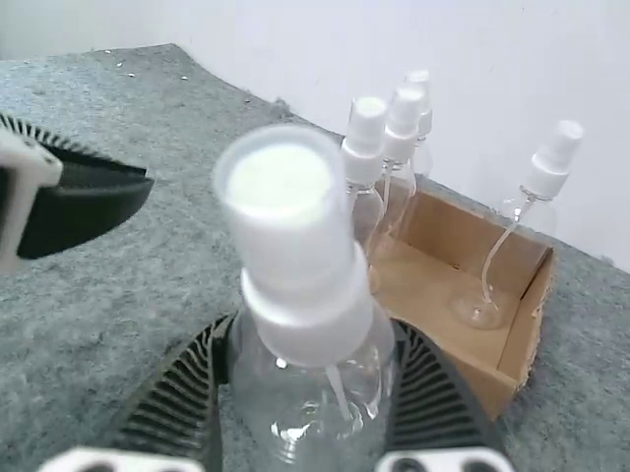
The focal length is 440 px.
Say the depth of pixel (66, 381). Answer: 24.2 centimeters
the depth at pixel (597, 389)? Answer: 31.9 centimeters
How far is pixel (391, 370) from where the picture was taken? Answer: 11.0 centimeters
